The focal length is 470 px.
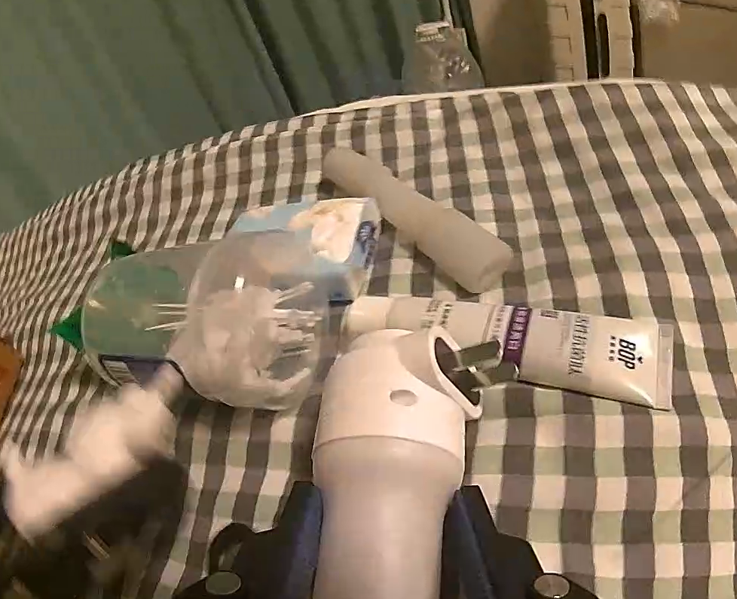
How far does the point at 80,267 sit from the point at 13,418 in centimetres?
12.2

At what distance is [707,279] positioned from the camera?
143 mm

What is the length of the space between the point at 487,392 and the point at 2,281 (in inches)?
18.16

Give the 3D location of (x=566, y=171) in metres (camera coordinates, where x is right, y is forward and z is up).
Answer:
(0.092, 0.203, 0.064)

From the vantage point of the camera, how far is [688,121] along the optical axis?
0.18 meters

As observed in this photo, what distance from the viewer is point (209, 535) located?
0.14 m

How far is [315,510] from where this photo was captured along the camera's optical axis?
10.0cm

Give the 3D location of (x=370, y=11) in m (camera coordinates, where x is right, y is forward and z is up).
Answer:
(-0.005, 1.576, 1.141)

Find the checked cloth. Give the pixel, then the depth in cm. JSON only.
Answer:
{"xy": [727, 324], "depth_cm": 13.2}

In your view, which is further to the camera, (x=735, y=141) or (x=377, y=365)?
(x=735, y=141)

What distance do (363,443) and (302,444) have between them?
0.06 meters

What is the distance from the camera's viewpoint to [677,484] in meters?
0.10

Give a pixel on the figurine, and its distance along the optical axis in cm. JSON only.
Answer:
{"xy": [87, 459], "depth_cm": 11.5}

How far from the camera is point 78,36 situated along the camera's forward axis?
0.91m

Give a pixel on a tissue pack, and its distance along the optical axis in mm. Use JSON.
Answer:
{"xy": [328, 233], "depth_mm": 196}

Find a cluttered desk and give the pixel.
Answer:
(689, 7)

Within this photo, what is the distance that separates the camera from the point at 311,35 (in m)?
1.68

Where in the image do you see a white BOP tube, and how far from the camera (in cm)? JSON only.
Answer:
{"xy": [584, 354], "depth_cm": 13.7}

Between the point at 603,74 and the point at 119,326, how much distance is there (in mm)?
1463

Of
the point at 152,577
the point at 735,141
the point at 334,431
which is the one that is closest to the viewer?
the point at 334,431

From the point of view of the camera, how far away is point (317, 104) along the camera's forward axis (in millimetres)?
1907

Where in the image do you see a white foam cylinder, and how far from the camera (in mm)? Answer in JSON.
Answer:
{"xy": [418, 226], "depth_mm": 200}

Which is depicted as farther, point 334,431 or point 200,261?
point 200,261
